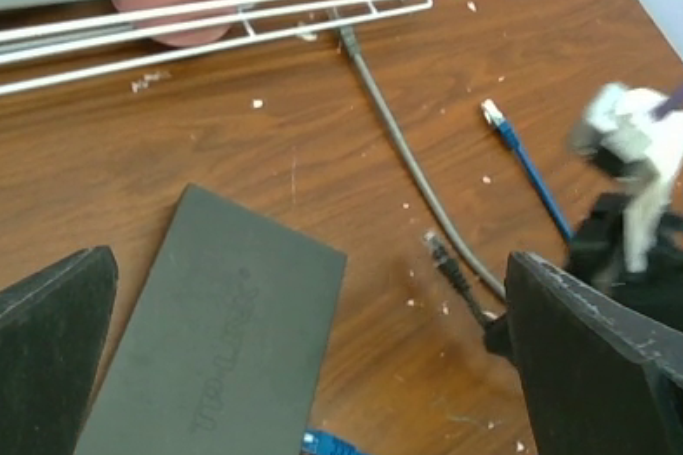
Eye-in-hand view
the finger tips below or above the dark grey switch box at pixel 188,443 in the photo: above
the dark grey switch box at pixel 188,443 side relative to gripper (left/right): left
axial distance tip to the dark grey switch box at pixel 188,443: 24 mm
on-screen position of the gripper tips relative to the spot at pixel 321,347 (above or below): above
